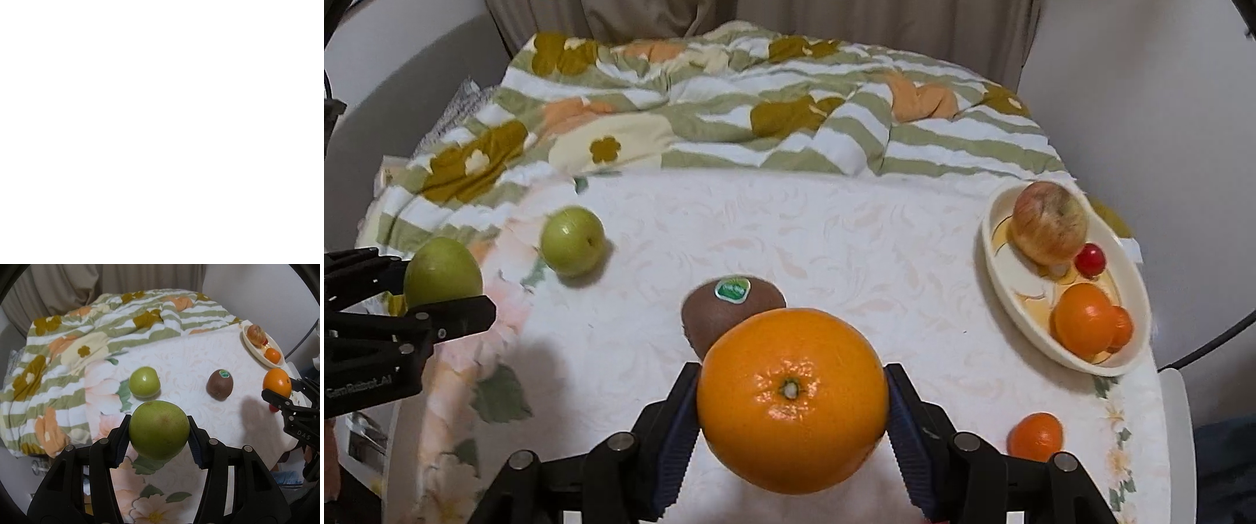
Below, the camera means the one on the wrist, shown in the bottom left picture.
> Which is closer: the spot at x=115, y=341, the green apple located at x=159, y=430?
the green apple located at x=159, y=430
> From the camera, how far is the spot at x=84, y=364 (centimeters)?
approx. 50.0 centimeters
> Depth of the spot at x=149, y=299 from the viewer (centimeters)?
approx. 80.2 centimeters
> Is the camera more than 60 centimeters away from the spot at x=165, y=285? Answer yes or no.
yes
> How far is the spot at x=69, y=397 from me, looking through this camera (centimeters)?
approx. 42.5 centimeters
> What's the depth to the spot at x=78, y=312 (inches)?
approx. 25.2 inches
